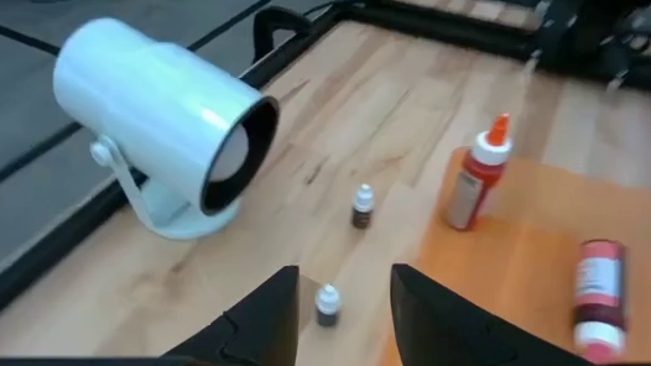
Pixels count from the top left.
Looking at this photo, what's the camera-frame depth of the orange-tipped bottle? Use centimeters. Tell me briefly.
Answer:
It's 33.3 cm away.
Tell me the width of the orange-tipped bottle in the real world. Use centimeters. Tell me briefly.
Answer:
My estimate is 3.2 cm.
